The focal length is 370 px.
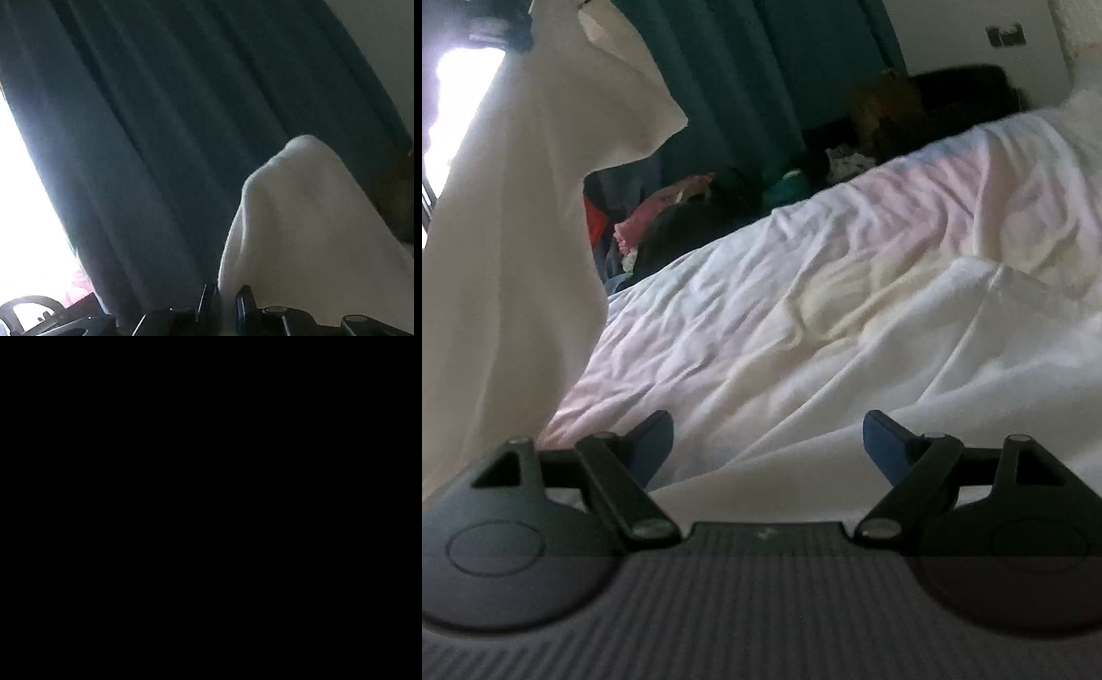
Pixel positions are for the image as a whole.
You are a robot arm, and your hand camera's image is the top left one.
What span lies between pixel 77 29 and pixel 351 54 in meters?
1.252

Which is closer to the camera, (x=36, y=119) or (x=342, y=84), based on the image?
(x=36, y=119)

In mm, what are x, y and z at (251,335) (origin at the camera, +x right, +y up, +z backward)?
(13, -50, -101)

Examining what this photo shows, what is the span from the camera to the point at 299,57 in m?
1.549

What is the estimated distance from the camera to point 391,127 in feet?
5.099

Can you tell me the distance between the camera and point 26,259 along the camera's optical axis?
135.7 centimetres

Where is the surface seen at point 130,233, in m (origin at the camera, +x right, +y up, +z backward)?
(-0.272, -0.229, -1.266)

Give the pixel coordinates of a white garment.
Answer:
(304, 225)

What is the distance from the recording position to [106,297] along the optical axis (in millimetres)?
1189

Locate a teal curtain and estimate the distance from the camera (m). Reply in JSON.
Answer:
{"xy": [165, 97], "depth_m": 1.409}

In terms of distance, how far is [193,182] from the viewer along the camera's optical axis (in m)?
1.357

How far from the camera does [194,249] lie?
4.240 feet

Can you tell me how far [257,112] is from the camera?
1.455 m

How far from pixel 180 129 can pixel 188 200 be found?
27.0cm

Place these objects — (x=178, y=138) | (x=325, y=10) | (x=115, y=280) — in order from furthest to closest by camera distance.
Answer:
1. (x=325, y=10)
2. (x=178, y=138)
3. (x=115, y=280)

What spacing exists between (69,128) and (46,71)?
28.5cm

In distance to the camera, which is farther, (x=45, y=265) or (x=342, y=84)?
(x=342, y=84)

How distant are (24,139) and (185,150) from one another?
634 millimetres

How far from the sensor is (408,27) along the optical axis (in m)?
1.296
